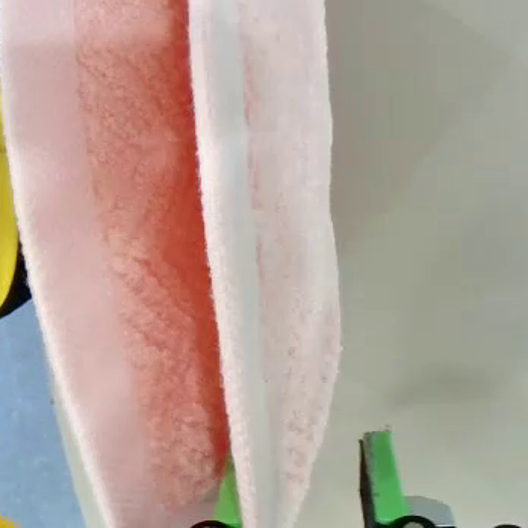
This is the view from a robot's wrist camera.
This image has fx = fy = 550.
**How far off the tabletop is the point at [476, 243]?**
Approximately 0.0 in.

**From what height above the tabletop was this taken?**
Approximately 18.7 in.

